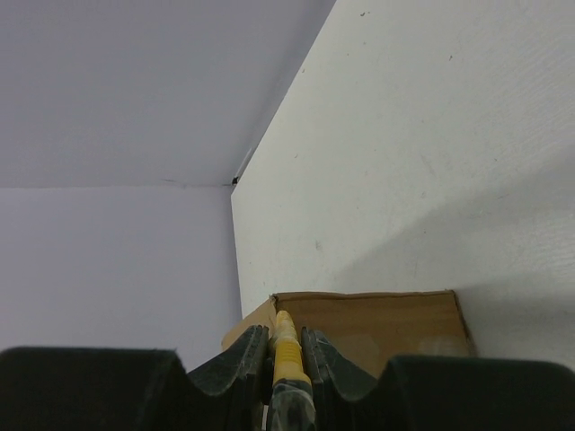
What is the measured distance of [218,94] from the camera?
607 mm

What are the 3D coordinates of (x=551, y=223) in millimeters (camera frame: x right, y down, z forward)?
(136, 5, 179)

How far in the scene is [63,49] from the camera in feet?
1.59

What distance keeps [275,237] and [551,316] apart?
0.45 m

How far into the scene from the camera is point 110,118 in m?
0.63

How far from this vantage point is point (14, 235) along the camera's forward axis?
0.80m

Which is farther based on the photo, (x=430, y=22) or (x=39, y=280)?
(x=39, y=280)

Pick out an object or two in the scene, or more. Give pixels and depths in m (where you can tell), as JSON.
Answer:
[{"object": "knife", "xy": [286, 350]}, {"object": "box", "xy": [386, 328], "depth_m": 0.243}]

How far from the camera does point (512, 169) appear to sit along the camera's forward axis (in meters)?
0.20

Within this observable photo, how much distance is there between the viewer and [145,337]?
83.6cm

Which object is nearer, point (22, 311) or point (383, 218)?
point (383, 218)

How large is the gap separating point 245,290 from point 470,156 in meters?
0.69

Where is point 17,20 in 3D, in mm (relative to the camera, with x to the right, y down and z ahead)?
(-331, -239, 432)

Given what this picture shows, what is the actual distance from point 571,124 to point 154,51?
509 millimetres

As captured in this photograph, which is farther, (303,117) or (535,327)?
(303,117)

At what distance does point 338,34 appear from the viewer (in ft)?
1.23

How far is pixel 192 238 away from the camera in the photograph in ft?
3.03

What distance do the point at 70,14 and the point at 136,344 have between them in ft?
2.24
